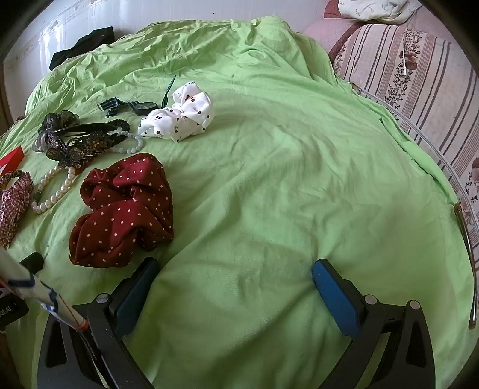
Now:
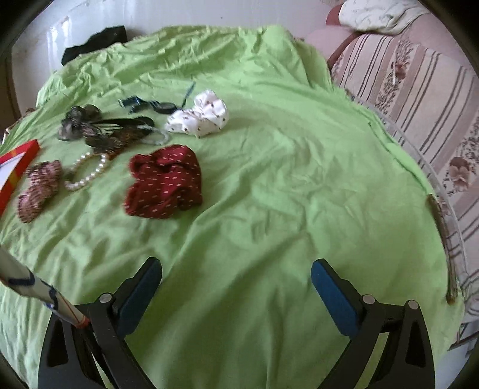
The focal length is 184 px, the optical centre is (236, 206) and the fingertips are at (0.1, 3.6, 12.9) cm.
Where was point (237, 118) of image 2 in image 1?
[228, 115]
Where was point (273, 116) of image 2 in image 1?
[272, 111]
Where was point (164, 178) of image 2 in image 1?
[117, 210]
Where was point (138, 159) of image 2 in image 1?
[91, 178]
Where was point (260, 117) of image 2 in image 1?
[255, 113]
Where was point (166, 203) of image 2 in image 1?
[117, 249]
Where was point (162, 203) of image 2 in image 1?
[112, 250]
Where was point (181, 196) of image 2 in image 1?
[139, 237]
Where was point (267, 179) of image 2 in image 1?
[265, 197]
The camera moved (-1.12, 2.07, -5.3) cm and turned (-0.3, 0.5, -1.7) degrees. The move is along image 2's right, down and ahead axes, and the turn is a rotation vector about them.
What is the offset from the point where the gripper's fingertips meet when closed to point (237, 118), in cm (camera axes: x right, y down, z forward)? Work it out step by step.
Same point in image 1: (228, 115)
Lens distortion: small
Without the rotation = (228, 115) rotated by (0.3, -0.5, 1.7) degrees = (229, 114)
Disparity in x = 229 − 237 = -8 px, too small to triangulate
Depth by eye ≈ 27.3 cm
Right of the camera ≈ 0.2 cm
Down from the camera ≈ -14.1 cm
From the fingertips = (right, down, depth) − fingertips = (0.2, -14.1, 27.3) − (0.1, 3.6, 12.9) = (0.1, -17.7, 14.4) cm
Between the fingers? no
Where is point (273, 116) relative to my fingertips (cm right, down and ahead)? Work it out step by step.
Same point in image 1: (272, 111)
Lens distortion: too large to triangulate
Depth by eye ≈ 28.9 cm
Right of the camera ≈ 6.5 cm
Down from the camera ≈ -15.7 cm
From the fingertips = (right, down, depth) − fingertips = (6.5, -15.7, 28.9) − (0.1, 3.6, 12.9) = (6.4, -19.3, 16.0) cm
Between the fingers? no
